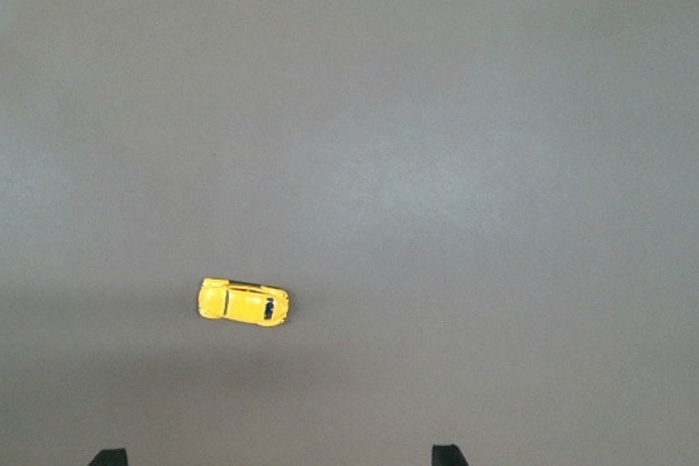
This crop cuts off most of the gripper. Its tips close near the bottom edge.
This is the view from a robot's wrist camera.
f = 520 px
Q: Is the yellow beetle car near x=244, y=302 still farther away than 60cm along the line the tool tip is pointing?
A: No.
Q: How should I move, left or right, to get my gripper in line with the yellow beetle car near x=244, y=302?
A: Left!
